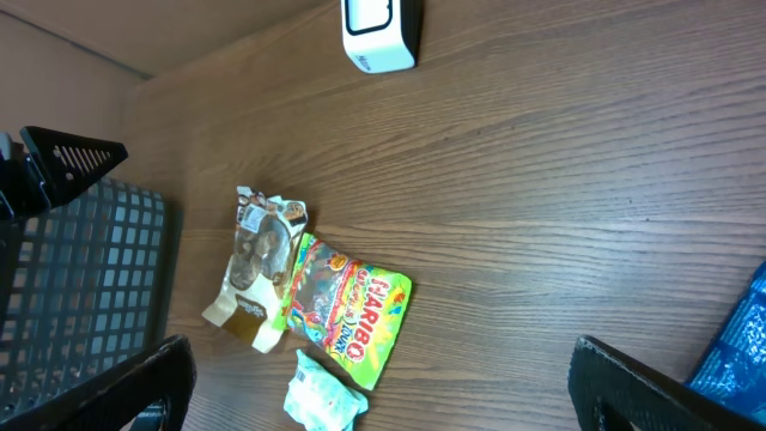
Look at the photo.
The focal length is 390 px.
Please say whether the blue packet located at [727, 378] lies to the right of the robot's hand.
A) No B) Yes
=> B
wrist view, fingers at the blue packet located at [727, 378], up or down?
A) up B) down
=> B
How far does the hand need to go straight ahead to be even with the blue packet located at [727, 378]?
A) 34.4 cm B) 21.8 cm C) 13.8 cm
=> C
